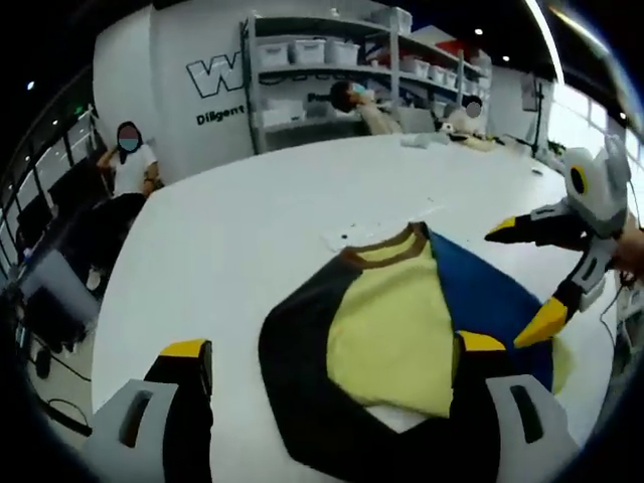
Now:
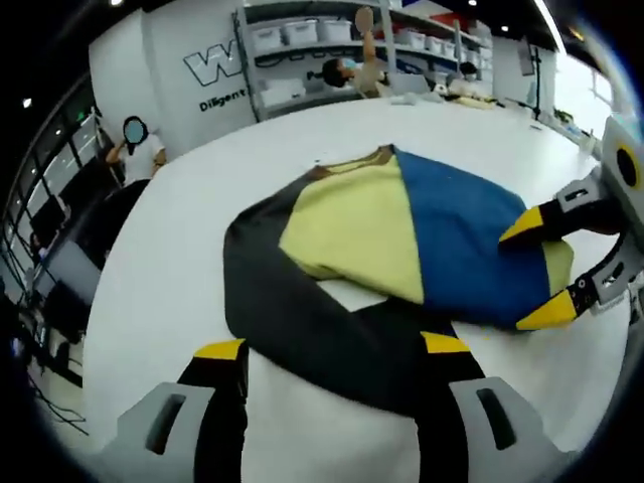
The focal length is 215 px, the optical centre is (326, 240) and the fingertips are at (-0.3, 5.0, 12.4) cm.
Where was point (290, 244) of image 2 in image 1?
[336, 365]
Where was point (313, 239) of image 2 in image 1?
[359, 360]
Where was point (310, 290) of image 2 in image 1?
[360, 418]
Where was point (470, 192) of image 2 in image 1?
[499, 297]
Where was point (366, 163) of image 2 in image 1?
[401, 251]
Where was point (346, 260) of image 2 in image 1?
[394, 386]
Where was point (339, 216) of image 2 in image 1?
[384, 331]
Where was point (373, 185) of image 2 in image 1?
[412, 286]
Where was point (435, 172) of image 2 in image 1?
[467, 268]
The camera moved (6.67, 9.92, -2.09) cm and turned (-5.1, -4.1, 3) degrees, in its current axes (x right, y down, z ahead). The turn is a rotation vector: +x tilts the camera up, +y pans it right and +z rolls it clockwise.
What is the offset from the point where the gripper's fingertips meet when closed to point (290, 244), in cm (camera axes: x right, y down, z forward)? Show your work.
In image 1: (336, 365)
Lens distortion: too large to triangulate
Depth by eye ≈ 20.9 cm
Right of the camera = (x - centre x) × depth / focal length = (290 - 326) × 20.9 / 215 = -3.5 cm
Down from the camera = (y - centre y) × depth / focal length = (244 - 240) × 20.9 / 215 = 0.4 cm
From the fingertips = (right, down, depth) - fingertips = (-3.5, 0.4, 20.9) - (-0.3, 5.0, 12.4) = (-3.2, -4.6, 8.5) cm
Would closing now pinch that exact spot? no
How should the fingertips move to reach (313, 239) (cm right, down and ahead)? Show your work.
In image 1: (359, 360)
Lens distortion: too large to triangulate
Depth by eye ≈ 21.1 cm
Right of the camera = (x - centre x) × depth / focal length = (313 - 326) × 21.1 / 215 = -1.3 cm
Down from the camera = (y - centre y) × depth / focal length = (239 - 240) × 21.1 / 215 = -0.1 cm
From the fingertips = (right, down, depth) - fingertips = (-1.3, -0.1, 21.1) - (-0.3, 5.0, 12.4) = (-1.0, -5.1, 8.7) cm
Would closing now pinch that exact spot? no
